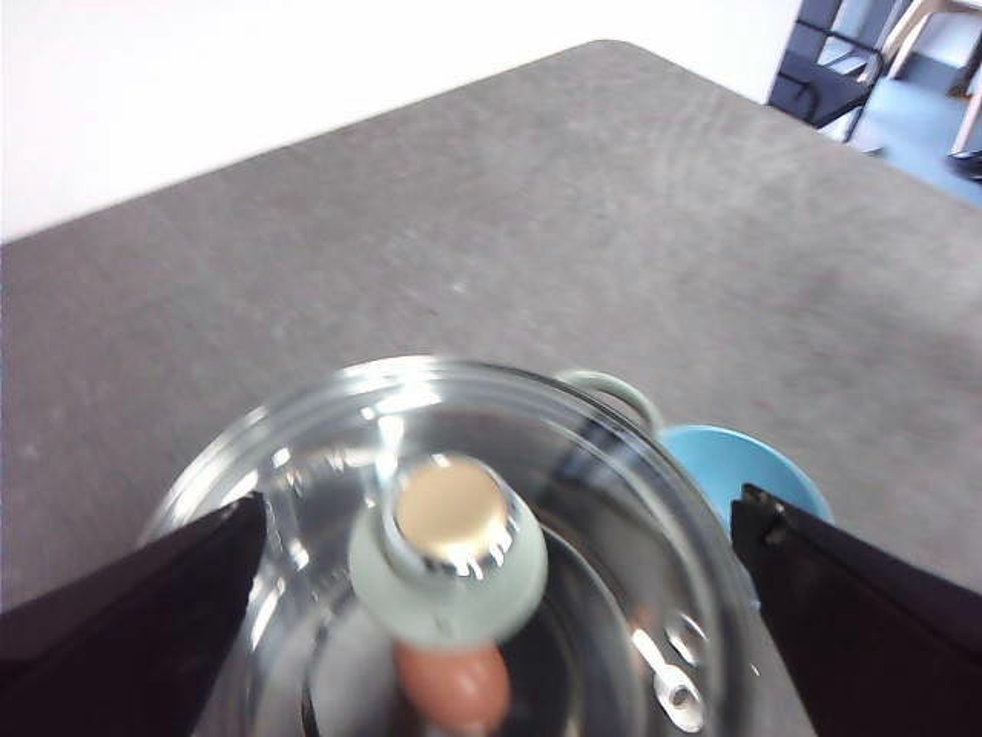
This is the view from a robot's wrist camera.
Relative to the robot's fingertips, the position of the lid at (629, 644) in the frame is lower.
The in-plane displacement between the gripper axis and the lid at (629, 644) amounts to 5.9 cm right and 15.9 cm down.
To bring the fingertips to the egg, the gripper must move 2.0 cm left, 17.0 cm down and 12.6 cm forward.
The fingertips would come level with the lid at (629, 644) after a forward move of 14.1 cm.
